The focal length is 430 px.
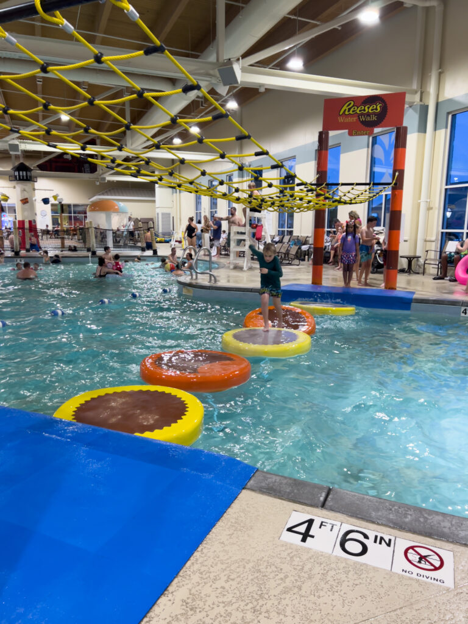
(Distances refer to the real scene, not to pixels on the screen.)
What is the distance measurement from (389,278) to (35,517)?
7.58m

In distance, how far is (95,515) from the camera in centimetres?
162

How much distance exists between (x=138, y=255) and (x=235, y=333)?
13243 mm

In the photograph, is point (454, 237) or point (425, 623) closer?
point (425, 623)

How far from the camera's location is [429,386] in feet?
13.4

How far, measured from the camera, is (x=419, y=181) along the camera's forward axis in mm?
10891

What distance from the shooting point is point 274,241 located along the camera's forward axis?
16062 mm

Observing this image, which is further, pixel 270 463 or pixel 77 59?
pixel 77 59

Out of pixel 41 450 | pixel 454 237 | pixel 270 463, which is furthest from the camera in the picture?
pixel 454 237

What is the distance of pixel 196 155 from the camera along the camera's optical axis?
736 inches

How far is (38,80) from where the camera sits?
13625mm

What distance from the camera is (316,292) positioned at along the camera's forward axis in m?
7.87

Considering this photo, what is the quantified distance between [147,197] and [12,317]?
87.8 ft

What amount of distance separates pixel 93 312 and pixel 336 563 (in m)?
6.63

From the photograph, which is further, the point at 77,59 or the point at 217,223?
the point at 217,223

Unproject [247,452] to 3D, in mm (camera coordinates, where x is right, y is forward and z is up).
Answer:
(87, 2854, -934)

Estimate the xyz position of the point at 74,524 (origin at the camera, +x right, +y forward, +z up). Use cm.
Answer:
(-59, 158, -78)

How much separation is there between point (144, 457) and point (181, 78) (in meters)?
11.4

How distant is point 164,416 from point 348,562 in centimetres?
182

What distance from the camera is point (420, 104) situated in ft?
34.4

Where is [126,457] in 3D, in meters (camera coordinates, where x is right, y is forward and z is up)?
(-0.50, 2.01, -0.68)

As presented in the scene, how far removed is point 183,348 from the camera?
5.32 meters

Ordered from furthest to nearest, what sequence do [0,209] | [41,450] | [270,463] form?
[0,209]
[270,463]
[41,450]
